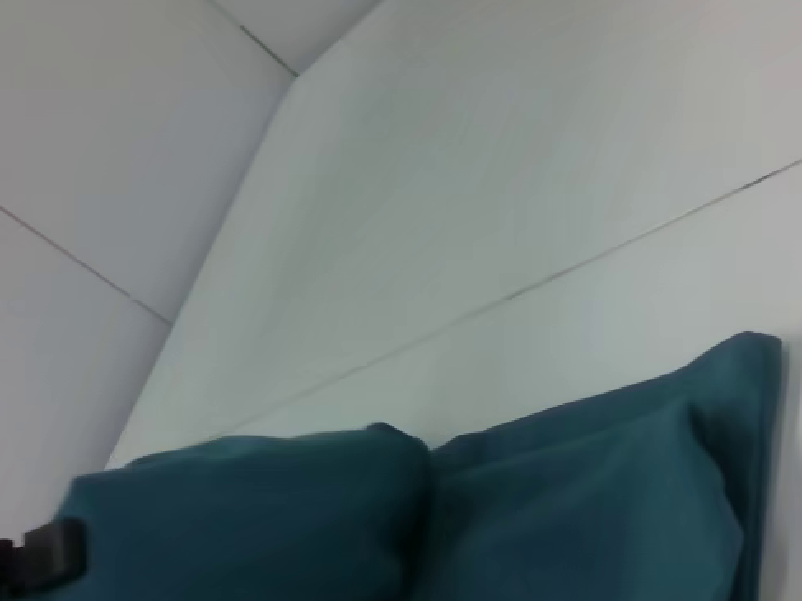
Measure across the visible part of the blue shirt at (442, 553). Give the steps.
Real size ≈ 23.4 cm
Opposite edges: (88, 553), (761, 553)
Apparent size = 761 − 88 = 673 px
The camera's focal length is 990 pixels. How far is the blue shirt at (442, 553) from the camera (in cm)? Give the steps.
Distance = focal length × real size ÷ apparent size = 990 × 23.4 ÷ 673 = 34.4 cm
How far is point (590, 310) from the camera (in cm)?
46.3
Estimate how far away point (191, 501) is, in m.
0.390
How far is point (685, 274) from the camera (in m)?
0.422
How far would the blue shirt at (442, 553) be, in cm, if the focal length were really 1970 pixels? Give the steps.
Distance = focal length × real size ÷ apparent size = 1970 × 23.4 ÷ 673 = 68.5 cm
